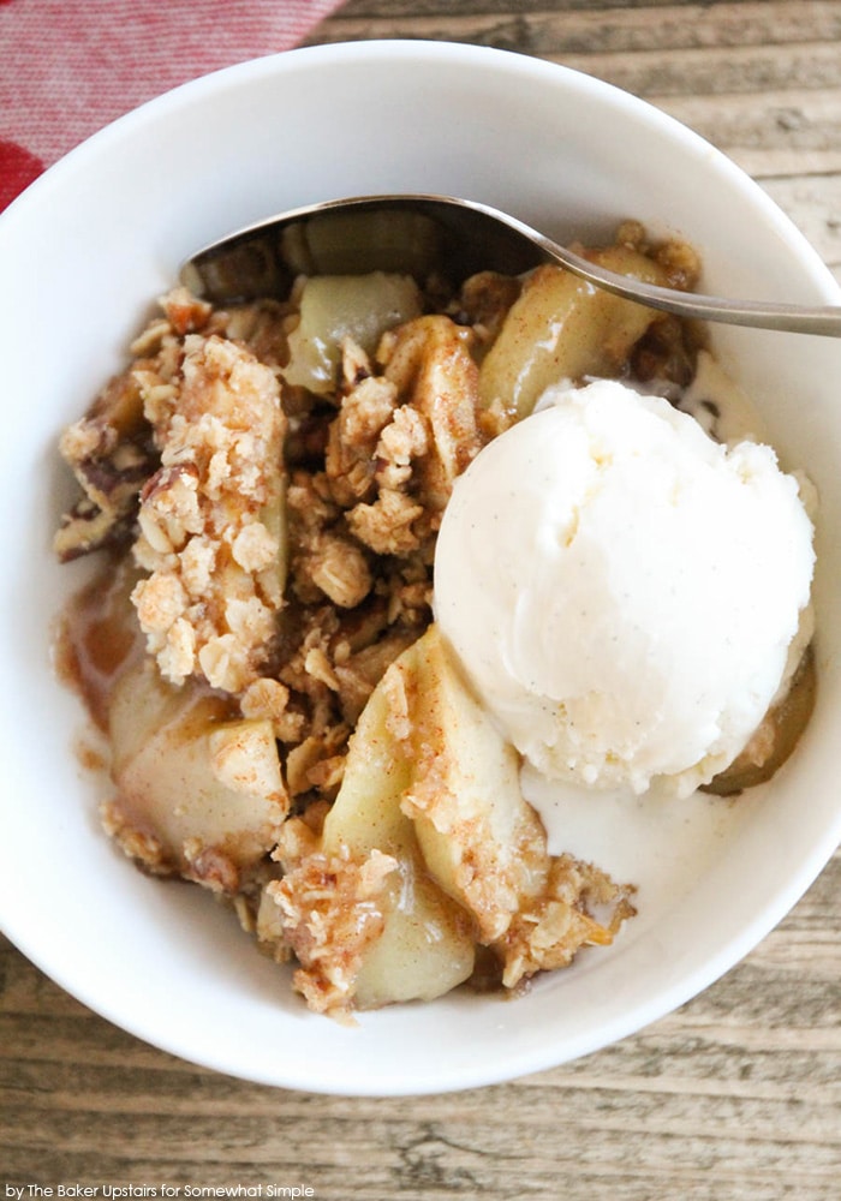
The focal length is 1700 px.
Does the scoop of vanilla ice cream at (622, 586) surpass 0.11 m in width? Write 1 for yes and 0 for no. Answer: 0
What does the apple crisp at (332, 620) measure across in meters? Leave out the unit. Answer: 0.108
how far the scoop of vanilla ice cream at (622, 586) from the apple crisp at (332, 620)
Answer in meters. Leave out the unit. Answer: 0.049
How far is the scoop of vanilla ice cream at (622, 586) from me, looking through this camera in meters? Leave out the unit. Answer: 0.228
